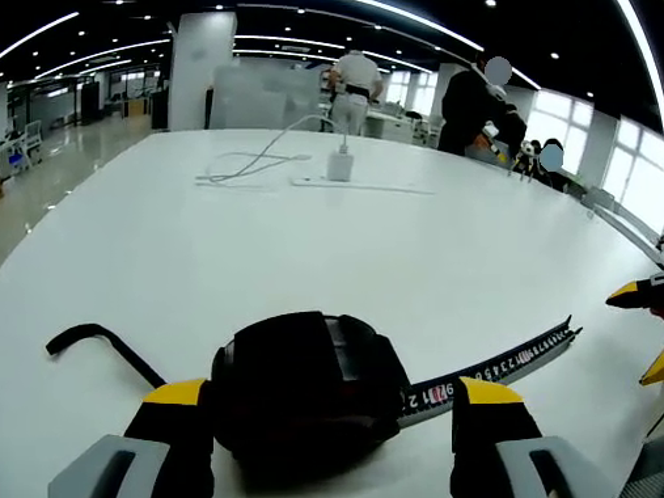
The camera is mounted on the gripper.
Of the two, the blade @ 494,363 and the case @ 309,391, which one is farther back?
the blade

How far into the scene is point 118,226, counting from the camera?
28.8 centimetres

From this vantage point, how far off is point 186,180?
44.0 centimetres

From the camera, how far is point 123,325?
17.1 centimetres

Compute the depth of point 229,98 in camera coordinates.
94.8 centimetres

I need to know if point 536,193 is closer than 50 centimetres to the camera.
no

